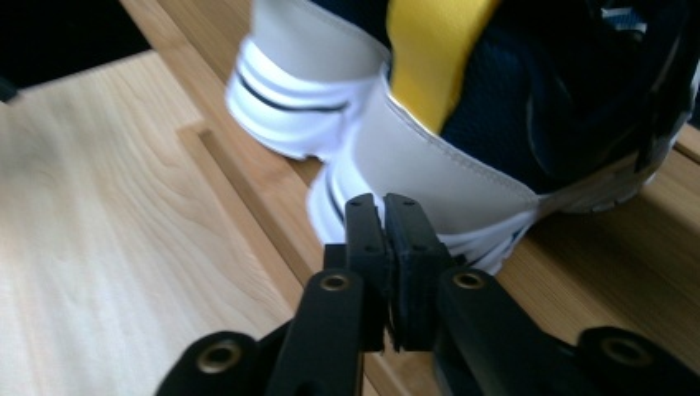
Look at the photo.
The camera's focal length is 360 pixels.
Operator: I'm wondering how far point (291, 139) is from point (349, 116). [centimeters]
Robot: 2.9
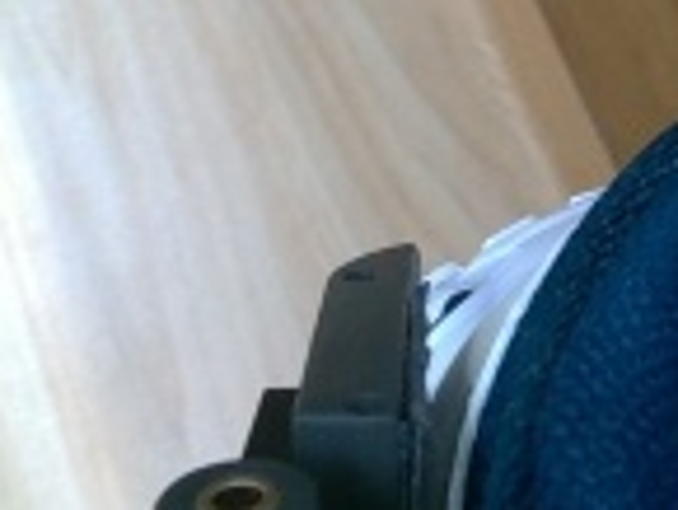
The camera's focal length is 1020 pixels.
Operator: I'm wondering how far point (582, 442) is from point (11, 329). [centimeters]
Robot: 33.2
